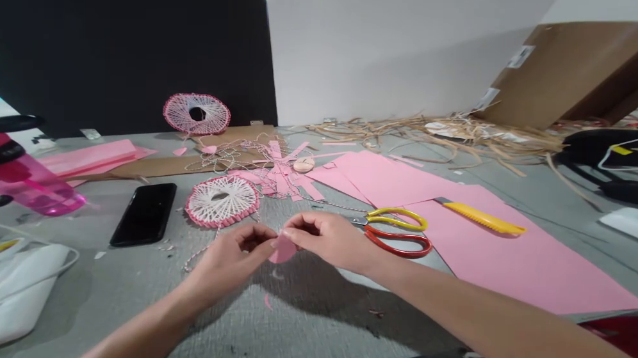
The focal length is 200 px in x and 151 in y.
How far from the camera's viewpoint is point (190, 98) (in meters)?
0.621

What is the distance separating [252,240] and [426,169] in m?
0.505

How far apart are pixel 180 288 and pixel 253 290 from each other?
108mm

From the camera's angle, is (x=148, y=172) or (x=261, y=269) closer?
(x=261, y=269)

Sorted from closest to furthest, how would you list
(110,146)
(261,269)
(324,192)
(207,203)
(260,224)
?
(260,224) → (261,269) → (207,203) → (324,192) → (110,146)

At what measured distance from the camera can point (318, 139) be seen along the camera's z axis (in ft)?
2.323

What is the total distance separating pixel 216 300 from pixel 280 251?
0.302ft

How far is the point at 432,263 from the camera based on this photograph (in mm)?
321

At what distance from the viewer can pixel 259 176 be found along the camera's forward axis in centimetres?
48.8

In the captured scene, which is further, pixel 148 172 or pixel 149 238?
pixel 148 172

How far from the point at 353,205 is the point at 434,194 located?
19.1 cm

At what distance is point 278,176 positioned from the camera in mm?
491

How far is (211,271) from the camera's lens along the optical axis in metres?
0.187

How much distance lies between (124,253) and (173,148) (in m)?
0.446

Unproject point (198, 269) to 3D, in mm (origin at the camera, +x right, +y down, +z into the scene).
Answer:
(-125, 124, 191)

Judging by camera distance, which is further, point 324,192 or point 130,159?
point 130,159

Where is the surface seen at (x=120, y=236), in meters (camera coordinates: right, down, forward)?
(-0.340, 0.131, 0.303)

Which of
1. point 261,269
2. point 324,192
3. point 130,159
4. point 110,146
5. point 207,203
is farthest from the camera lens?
point 110,146

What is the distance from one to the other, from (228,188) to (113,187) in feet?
0.961

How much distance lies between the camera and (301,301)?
0.823ft

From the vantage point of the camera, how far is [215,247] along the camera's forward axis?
21.2 cm

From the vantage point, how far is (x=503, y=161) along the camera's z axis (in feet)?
2.081

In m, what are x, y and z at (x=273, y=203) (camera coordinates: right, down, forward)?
(-0.096, 0.069, 0.411)
